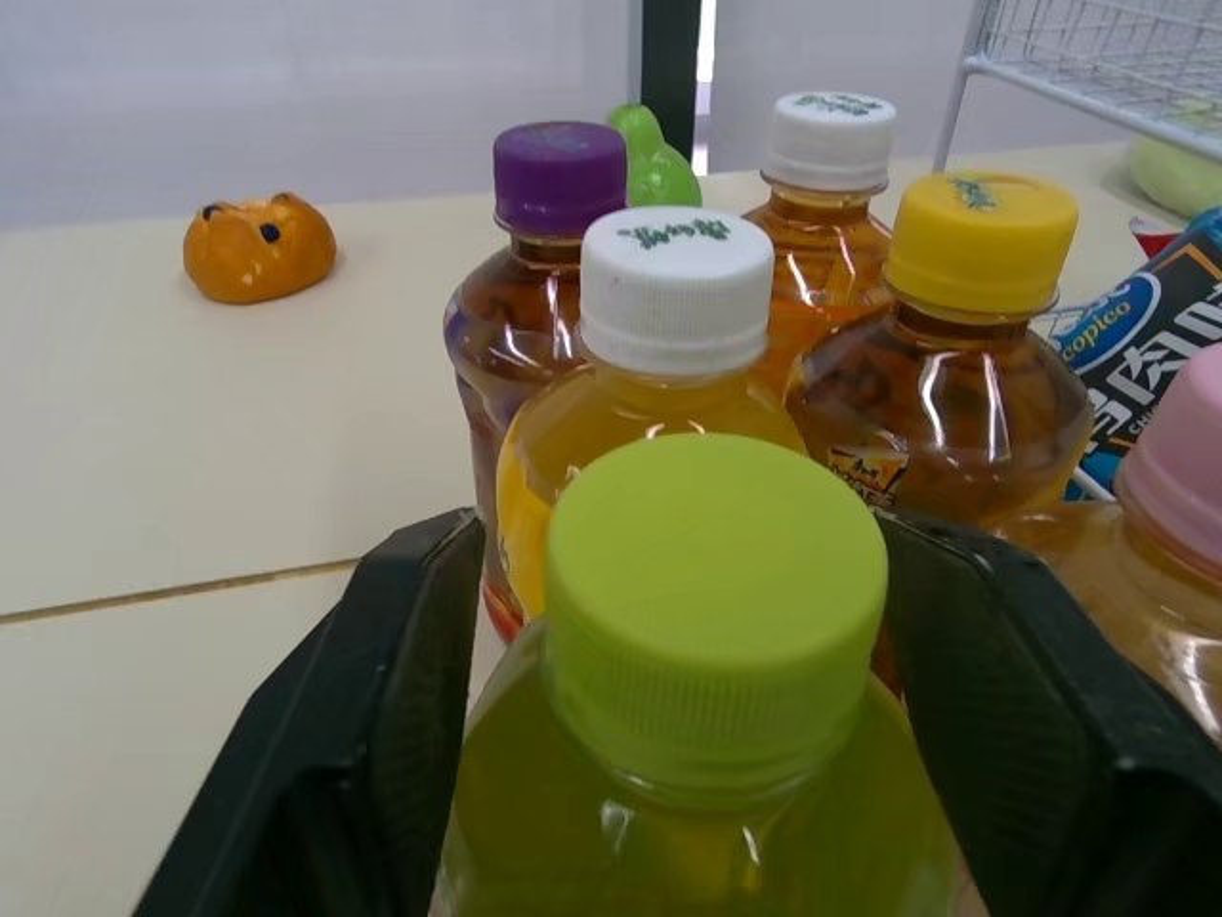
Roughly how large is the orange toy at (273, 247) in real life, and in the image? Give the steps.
Physical span: about 8.2 cm
Endpoints: (183, 259), (333, 240)
Span in the image = sqrt((333 - 183)^2 + (259 - 240)^2) = 151 px
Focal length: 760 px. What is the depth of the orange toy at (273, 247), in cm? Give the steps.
Distance = focal length * physical span / span in the image = 760 * 8.2 / 151 = 41.3 cm
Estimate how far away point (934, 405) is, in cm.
13.7
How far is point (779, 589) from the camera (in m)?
0.064
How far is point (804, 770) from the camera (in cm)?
6.8
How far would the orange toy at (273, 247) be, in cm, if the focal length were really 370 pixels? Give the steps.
Distance = focal length * physical span / span in the image = 370 * 8.2 / 151 = 20.1 cm
